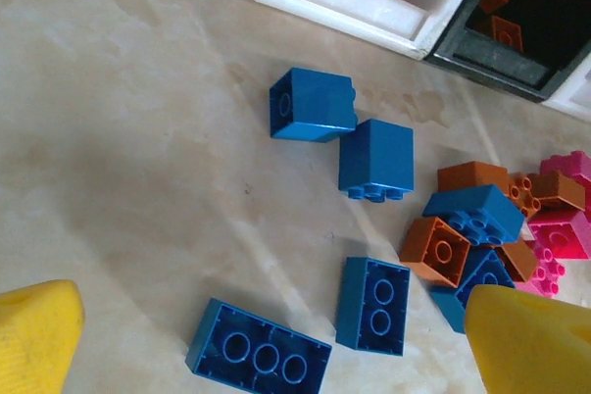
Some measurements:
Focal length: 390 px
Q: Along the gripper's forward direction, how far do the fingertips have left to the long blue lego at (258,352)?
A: Around 2.2 inches.
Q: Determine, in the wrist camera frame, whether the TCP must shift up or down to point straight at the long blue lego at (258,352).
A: Down.
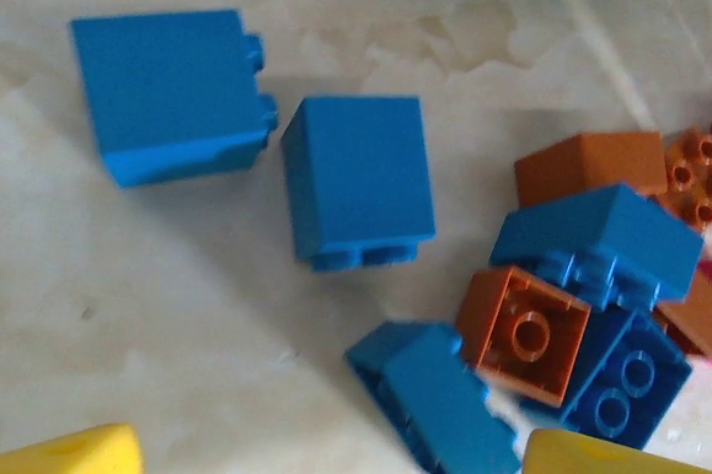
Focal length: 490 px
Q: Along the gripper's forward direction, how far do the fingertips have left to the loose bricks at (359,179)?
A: Around 2.0 inches.
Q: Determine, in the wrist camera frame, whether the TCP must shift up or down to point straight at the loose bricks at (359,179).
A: Up.
